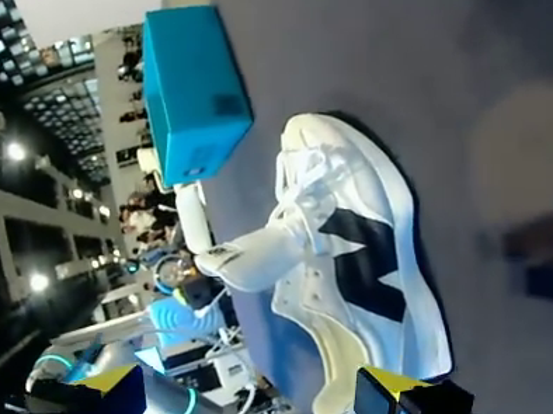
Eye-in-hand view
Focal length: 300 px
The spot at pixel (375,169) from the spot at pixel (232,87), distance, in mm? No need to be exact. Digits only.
341
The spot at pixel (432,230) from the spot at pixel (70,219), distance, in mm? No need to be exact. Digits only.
8195
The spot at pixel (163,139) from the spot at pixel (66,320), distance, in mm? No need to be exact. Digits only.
7301
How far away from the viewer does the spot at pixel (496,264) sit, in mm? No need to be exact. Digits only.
166
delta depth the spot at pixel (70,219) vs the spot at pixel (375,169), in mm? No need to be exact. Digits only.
6121
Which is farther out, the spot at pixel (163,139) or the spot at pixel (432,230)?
spot at pixel (163,139)
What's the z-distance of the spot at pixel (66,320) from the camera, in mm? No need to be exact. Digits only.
5494
